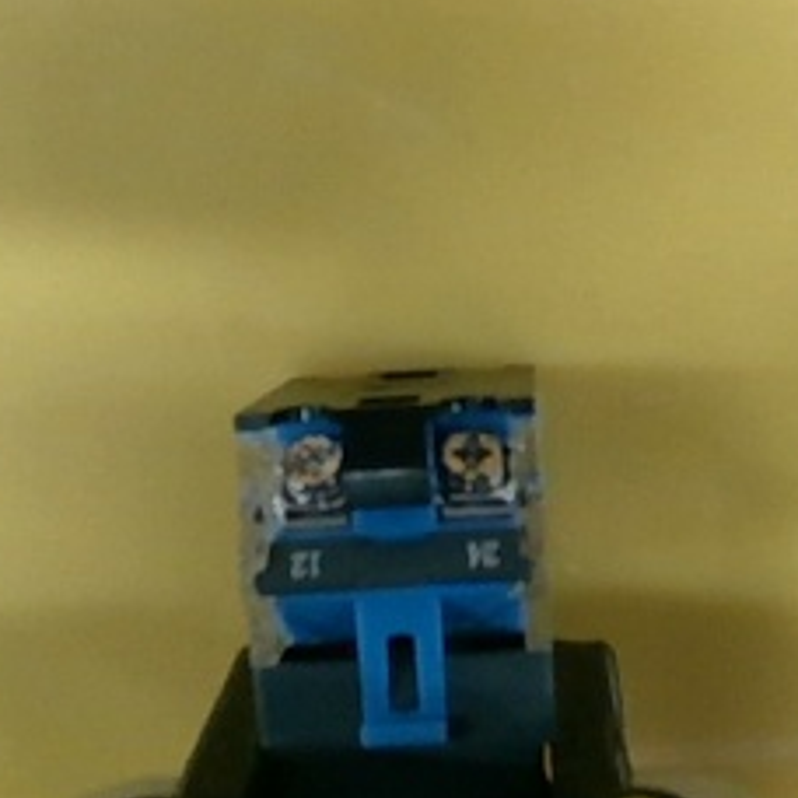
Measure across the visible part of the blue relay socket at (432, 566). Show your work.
True size ≈ 2.7 cm
Edges: (243, 577), (540, 560)
Apparent size = sqrt((540 - 243)^2 + (577 - 560)^2) = 297 px
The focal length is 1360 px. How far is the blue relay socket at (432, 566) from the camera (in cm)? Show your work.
Distance = focal length * true size / apparent size = 1360 * 2.7 / 297 = 12.4 cm
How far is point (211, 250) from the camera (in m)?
0.154
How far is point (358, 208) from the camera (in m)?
0.151
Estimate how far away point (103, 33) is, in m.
0.149
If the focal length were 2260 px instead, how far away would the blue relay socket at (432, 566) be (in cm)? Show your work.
Distance = focal length * true size / apparent size = 2260 * 2.7 / 297 = 20.5 cm
